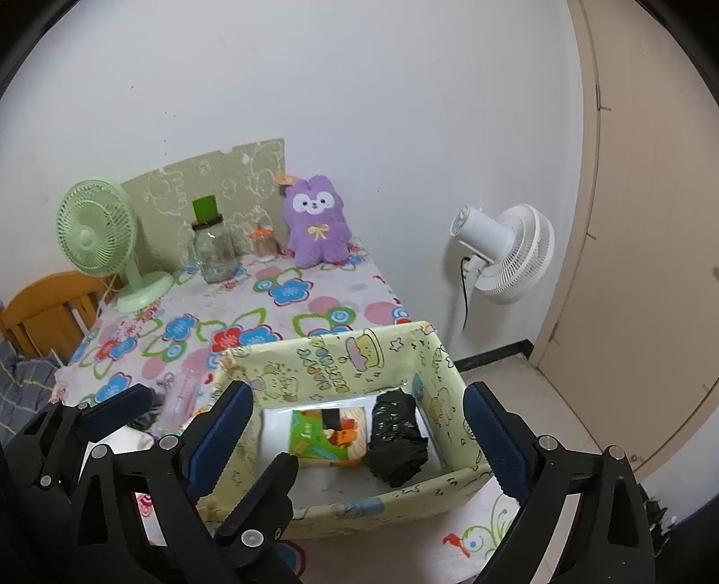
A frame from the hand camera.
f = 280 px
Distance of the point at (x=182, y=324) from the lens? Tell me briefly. Around 43.1 centimetres.
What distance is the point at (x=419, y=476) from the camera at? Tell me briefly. The camera is 20.3 centimetres from the point at (x=419, y=476).
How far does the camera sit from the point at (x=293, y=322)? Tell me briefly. I'd say 42.3 centimetres.
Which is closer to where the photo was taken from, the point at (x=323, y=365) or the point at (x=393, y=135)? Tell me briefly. the point at (x=323, y=365)
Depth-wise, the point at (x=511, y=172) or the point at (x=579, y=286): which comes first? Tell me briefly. the point at (x=511, y=172)
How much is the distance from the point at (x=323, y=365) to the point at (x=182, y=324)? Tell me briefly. About 33.8 centimetres apart.
